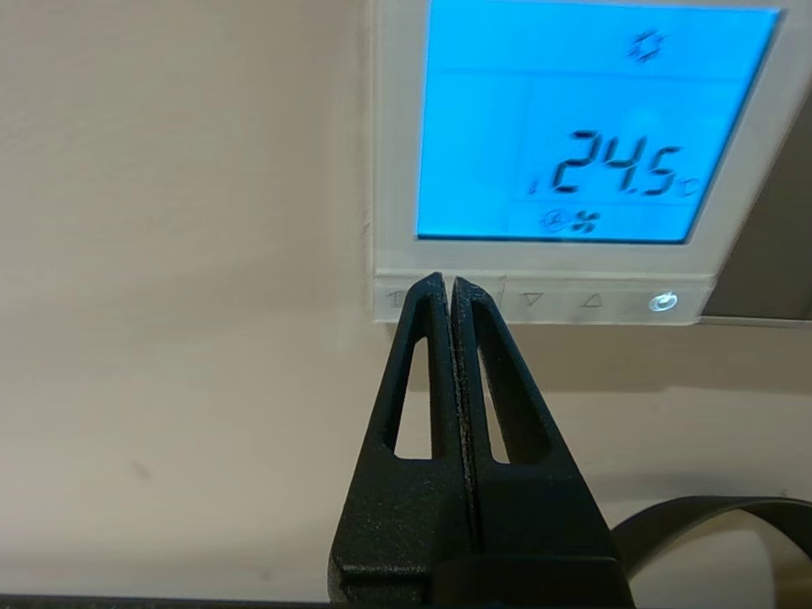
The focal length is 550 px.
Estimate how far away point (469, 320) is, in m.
0.109
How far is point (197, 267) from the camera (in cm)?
15.0
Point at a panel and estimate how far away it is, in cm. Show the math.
Pixel: (395, 169)
Edge pixels: (373, 162), (773, 162)
Apparent size = 773 - 373 = 400 px
Real size ≈ 8.5 cm
Depth = focal length × real size / apparent size = 550 × 8.5 / 400 = 11.7 cm
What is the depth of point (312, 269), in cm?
15.1
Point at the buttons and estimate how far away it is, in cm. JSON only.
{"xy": [588, 299], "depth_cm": 13.6}
